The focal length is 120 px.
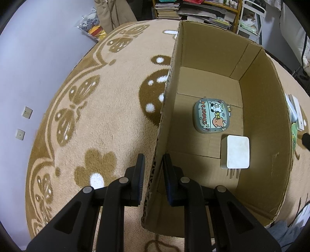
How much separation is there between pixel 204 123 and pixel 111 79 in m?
0.21

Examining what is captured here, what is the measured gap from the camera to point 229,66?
0.571 ft

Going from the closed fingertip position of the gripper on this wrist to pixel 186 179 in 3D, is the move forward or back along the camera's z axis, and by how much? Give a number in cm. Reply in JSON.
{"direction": "back", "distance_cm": 5.4}

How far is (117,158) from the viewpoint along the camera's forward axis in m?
0.19

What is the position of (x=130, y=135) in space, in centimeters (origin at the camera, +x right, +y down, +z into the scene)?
(-3.7, 1.5, 19.5)

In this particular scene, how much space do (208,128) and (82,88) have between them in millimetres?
297

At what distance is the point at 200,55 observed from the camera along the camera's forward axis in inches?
6.92

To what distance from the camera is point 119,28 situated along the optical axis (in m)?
0.36

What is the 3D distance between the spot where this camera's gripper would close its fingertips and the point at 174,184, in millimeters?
57

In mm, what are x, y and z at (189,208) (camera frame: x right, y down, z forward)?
(20, 45, 52)

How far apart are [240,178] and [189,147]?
0.358 ft

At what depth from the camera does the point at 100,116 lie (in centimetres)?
21.8

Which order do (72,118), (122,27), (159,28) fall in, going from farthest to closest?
(122,27), (159,28), (72,118)

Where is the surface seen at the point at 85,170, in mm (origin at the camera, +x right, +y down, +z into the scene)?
(-129, 84, 189)

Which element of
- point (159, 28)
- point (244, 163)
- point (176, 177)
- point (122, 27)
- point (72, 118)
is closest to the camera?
point (176, 177)

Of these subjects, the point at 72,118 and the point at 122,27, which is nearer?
the point at 72,118

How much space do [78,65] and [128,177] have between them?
0.42 meters

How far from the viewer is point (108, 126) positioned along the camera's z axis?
0.21m

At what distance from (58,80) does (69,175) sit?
3.352 ft

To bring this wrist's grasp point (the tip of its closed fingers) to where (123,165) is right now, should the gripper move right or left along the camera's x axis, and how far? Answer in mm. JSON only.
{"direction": "left", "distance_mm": 48}

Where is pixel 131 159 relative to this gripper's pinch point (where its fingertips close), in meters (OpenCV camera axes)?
(-0.035, 0.018, 0.053)

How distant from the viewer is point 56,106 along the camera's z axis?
0.27 meters

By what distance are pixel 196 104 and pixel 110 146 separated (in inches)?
6.20

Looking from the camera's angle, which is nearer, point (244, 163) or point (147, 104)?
point (244, 163)

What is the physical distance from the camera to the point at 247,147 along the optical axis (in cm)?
14.2

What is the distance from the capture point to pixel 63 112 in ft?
0.82

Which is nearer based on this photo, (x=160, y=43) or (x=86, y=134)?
(x=86, y=134)
